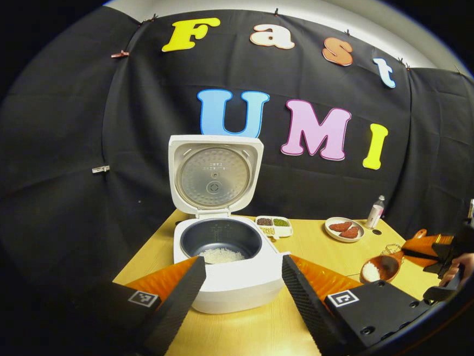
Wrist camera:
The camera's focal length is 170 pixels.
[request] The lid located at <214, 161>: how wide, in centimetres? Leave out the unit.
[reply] 24.0
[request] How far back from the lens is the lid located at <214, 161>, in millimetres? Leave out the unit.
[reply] 434
